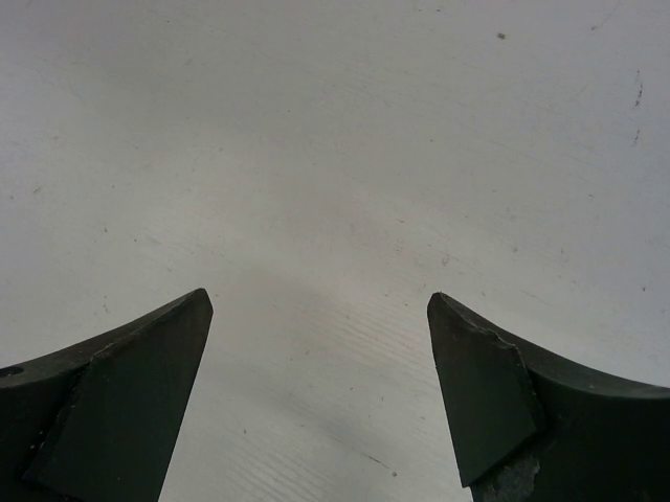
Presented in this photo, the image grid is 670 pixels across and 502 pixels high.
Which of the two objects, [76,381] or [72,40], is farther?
[72,40]

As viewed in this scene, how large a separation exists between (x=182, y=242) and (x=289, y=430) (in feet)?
0.470

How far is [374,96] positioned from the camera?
0.312 meters

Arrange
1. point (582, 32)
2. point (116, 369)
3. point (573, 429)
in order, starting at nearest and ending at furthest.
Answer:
1. point (573, 429)
2. point (116, 369)
3. point (582, 32)

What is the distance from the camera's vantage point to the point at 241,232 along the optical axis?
283mm

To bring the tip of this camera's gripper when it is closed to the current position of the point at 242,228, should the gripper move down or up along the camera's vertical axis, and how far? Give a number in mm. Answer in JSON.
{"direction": "up", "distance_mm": 37}

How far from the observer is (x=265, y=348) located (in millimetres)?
257

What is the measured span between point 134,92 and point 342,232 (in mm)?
207

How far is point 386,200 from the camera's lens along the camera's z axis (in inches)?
11.22

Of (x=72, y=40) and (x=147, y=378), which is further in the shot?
(x=72, y=40)

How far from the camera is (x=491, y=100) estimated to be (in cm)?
30.6

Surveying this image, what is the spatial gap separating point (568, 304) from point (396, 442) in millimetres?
138

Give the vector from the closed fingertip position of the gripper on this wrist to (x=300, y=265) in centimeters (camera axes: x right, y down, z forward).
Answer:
(-1.7, -1.1, 12.4)

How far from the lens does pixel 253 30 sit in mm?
338

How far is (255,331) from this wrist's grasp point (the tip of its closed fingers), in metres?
0.124

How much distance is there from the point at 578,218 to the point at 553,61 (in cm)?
13.2

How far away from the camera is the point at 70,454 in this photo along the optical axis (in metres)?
0.073

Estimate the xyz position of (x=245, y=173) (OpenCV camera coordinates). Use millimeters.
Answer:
(-65, -61, 297)

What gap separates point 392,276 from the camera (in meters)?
0.268

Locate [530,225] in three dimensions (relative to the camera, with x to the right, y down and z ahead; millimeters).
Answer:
(131, -22, 274)

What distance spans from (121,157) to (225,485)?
0.787ft

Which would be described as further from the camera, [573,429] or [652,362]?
[652,362]

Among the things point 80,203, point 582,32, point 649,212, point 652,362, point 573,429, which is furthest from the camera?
point 582,32

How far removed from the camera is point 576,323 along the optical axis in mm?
253

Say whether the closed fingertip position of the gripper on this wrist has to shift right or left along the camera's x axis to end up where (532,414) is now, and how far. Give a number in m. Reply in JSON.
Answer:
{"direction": "right", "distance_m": 0.042}

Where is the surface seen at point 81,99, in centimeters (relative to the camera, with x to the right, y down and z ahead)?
(-20.4, -12.6, 32.5)

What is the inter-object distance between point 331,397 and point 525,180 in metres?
0.197
